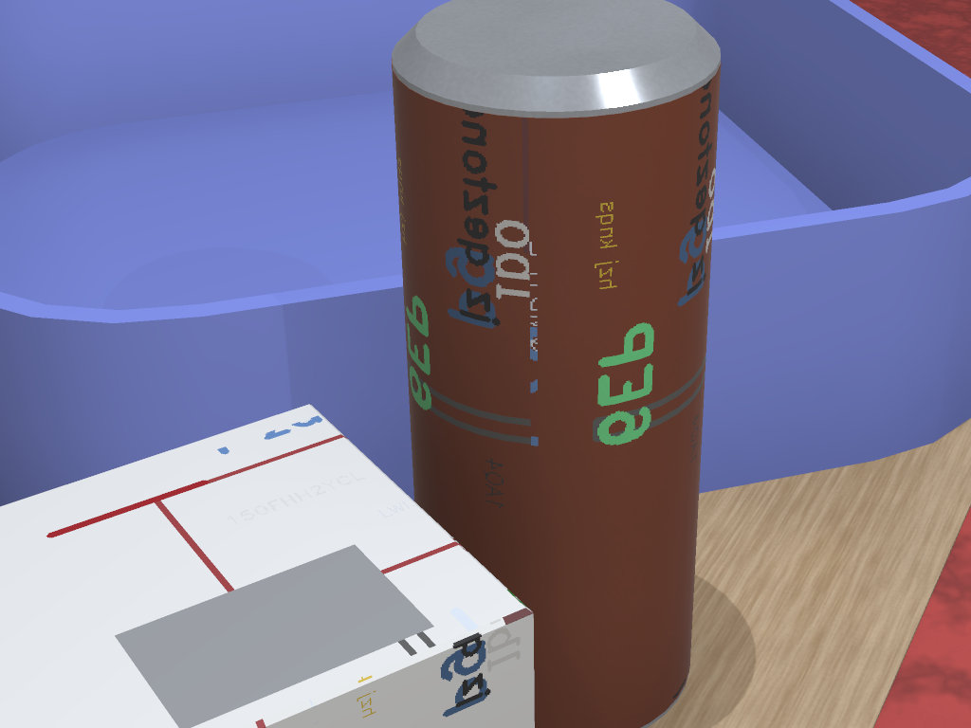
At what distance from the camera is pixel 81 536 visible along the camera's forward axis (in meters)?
0.252

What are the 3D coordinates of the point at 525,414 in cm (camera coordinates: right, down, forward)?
(0.7, 0.8, 27.3)

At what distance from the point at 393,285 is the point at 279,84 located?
27.6cm

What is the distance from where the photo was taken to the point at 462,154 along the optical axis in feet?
0.836

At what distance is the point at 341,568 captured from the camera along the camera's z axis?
244mm

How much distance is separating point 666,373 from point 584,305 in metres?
0.022

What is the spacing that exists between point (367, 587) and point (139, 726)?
4.0 centimetres

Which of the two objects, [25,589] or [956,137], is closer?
[25,589]

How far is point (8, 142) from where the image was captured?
56.1 centimetres

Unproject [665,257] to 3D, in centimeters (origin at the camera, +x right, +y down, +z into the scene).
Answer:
(2.9, -1.7, 26.5)

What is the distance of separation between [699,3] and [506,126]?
0.355m

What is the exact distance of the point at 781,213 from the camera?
1.678 feet

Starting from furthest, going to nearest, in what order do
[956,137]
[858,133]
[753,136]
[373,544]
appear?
[753,136]
[858,133]
[956,137]
[373,544]

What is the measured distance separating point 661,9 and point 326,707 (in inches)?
4.98

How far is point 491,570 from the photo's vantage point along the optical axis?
0.959 feet

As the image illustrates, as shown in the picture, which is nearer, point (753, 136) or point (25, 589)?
point (25, 589)

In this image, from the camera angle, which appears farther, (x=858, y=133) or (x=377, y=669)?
(x=858, y=133)

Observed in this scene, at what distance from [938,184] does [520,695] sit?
0.843 feet

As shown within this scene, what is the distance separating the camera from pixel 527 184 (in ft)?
0.829

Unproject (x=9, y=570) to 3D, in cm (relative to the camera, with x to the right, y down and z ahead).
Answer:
(-7.0, 3.0, 24.5)

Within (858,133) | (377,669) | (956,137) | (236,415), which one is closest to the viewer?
(377,669)

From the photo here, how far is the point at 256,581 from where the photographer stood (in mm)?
241

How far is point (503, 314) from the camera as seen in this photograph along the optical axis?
0.870 feet
